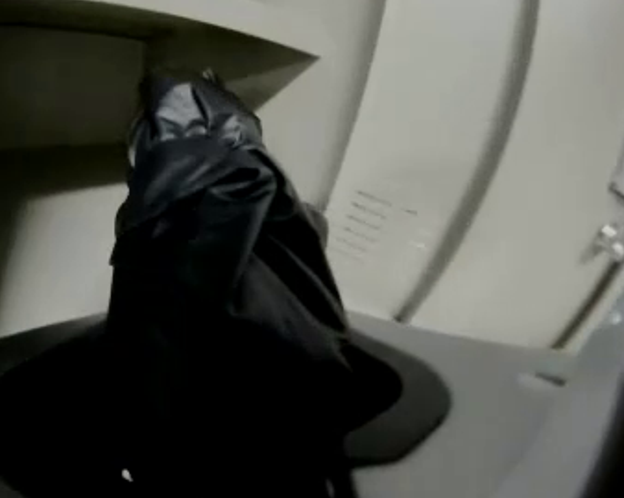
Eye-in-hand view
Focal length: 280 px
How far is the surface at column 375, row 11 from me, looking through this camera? Approximately 16.6 centimetres.
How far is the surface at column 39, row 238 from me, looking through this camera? Approximately 16.6 centimetres.
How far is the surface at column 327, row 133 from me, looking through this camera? Approximately 22.3 centimetres.
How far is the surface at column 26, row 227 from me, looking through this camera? Approximately 16.6 centimetres.
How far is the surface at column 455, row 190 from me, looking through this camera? Approximately 20.0 centimetres.
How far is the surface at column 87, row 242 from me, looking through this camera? Approximately 18.9 centimetres.
